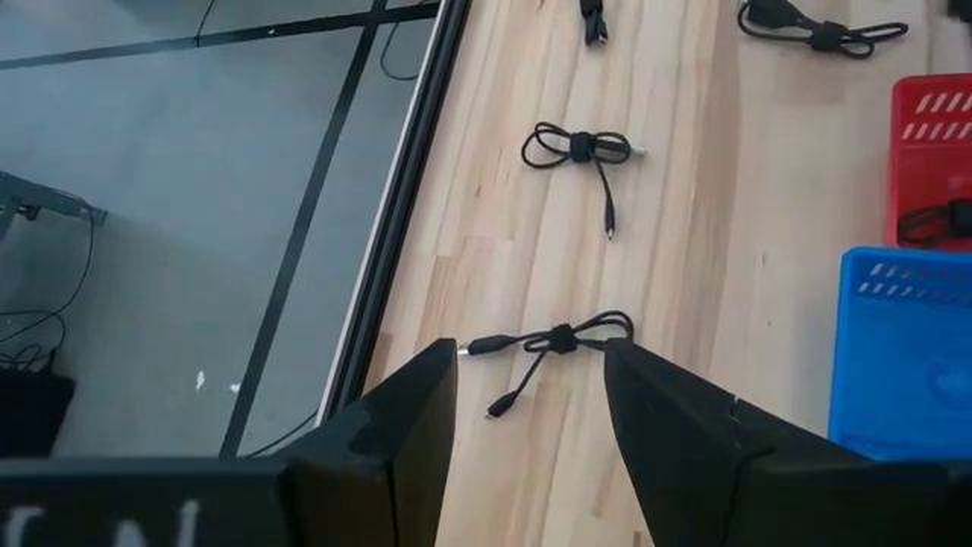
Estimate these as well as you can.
Trimming one side off the image so that the part of the red basket at 930,173 is cut out, which side goes, the right or left? right
After spinning the image a full circle, would the red basket at 930,173 lie right or left of centre? right
If the gripper's lateral error is its position minus the tied knot at 562,339's, with rightward positive in the camera view, is that error negative or positive? negative
